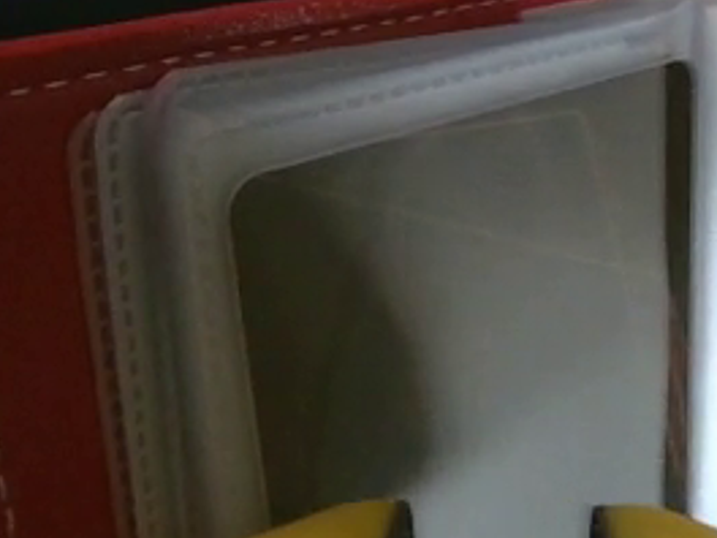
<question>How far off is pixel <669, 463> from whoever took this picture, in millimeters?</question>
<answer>about 128 millimeters</answer>
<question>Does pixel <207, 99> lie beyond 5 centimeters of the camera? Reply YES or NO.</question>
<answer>YES</answer>
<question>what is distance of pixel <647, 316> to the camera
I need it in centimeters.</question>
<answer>about 11.8 centimeters</answer>
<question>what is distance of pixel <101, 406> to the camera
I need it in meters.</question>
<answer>about 0.088 meters</answer>
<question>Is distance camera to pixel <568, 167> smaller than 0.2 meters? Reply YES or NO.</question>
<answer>YES</answer>
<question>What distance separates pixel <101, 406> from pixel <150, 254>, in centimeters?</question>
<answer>about 1.3 centimeters</answer>
